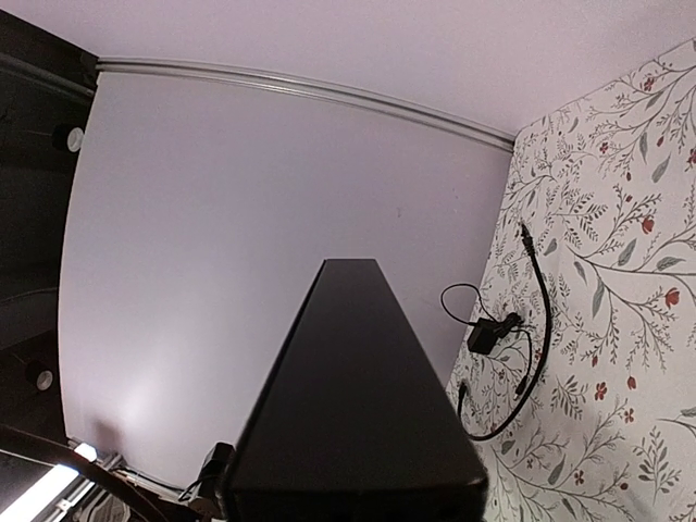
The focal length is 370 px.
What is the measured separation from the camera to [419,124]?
2.222 ft

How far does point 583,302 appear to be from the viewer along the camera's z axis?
32.6cm

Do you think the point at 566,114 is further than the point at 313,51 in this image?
No

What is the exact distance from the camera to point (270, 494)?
37 mm

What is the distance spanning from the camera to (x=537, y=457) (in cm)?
31.5

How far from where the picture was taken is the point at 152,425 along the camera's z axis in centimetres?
77.1

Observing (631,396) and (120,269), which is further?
(120,269)

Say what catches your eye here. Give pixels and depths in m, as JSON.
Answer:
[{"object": "small black adapter", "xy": [484, 332], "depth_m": 0.507}, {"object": "dark slab", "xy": [359, 413], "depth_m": 0.054}]

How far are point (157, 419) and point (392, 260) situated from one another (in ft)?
2.22

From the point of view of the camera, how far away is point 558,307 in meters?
0.37

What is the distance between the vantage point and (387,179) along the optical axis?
69.2 cm

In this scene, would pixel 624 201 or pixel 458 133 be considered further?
pixel 458 133

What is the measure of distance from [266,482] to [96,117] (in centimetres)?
93.5

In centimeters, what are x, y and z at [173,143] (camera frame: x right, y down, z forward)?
(-36.7, -24.2, 68.8)

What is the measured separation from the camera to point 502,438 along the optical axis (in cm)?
40.1

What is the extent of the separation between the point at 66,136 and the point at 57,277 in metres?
1.27

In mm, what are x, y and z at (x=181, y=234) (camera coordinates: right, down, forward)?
(-347, -51, 711)

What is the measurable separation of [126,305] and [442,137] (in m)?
0.77
